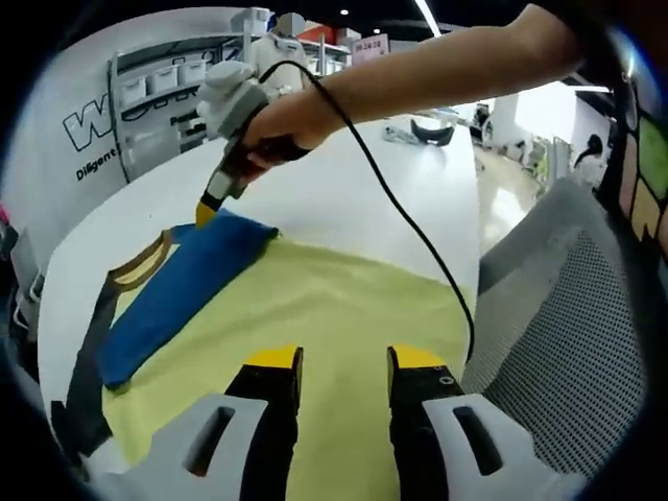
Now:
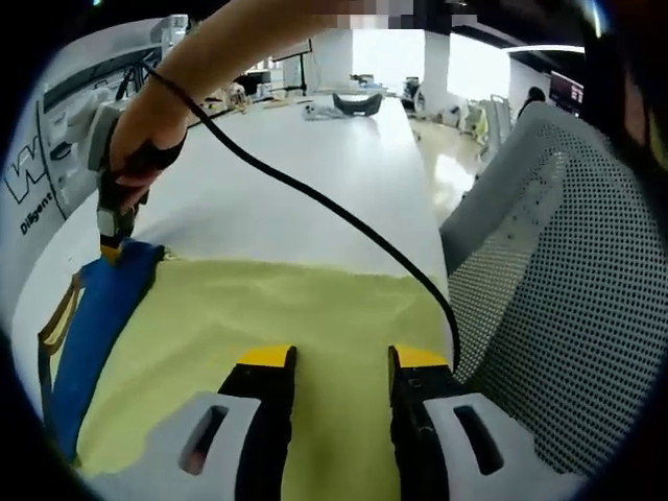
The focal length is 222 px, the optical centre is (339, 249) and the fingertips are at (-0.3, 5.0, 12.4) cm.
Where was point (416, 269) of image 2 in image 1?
[452, 280]
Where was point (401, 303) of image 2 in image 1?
[440, 302]
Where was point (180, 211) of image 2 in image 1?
[284, 202]
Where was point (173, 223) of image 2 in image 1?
[279, 212]
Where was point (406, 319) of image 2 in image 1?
[440, 321]
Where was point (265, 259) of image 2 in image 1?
[358, 254]
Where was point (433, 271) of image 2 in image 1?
[465, 284]
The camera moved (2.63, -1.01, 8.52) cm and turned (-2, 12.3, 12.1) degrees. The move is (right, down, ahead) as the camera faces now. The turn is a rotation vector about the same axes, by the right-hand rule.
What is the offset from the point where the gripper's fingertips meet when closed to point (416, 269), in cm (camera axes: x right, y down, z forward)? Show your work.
Same point in image 1: (452, 280)
Lens distortion: small
Without the rotation = (452, 280) rotated by (2, -12.3, -12.1) degrees = (400, 252)
Parallax in y = 252 - 269 = -17 px
Pixels from centre = 252 - 249 = 3 px
Depth = (focal length * move down - pixels from centre * move ahead) / parallax = (222 * (-1.01) - 3 * 8.52) / (-17) = (-224.22 - 25.56) / (-17) = -249.78 / (-17) = 14.7 cm
Right of the camera ≈ 5.4 cm
Down from the camera ≈ 1.4 cm
Offset = (right, down, depth) - fingertips = (5.4, 1.4, 14.7) - (-0.3, 5.0, 12.4) = (5.7, -3.6, 2.3) cm
Is that point where the fingertips would close? no
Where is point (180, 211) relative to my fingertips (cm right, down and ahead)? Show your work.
Same point in image 1: (284, 202)
Lens distortion: too large to triangulate
Estimated depth ≈ 23.8 cm
Right of the camera ≈ -21.3 cm
Down from the camera ≈ -5.2 cm
Offset = (right, down, depth) - fingertips = (-21.3, -5.2, 23.8) - (-0.3, 5.0, 12.4) = (-21.0, -10.2, 11.4) cm
Is that point where the fingertips would close? no
